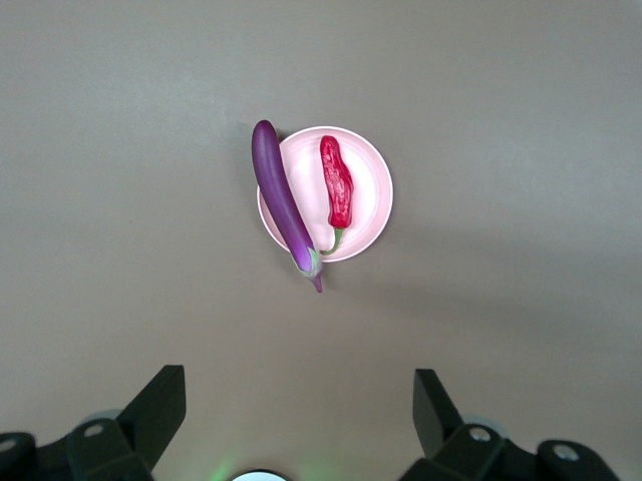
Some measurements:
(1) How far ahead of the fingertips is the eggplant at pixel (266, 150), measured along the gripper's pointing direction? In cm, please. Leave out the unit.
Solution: 36.3
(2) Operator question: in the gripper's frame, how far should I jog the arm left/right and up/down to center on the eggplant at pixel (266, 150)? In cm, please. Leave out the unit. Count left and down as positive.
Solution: (+6.7, -15.5)
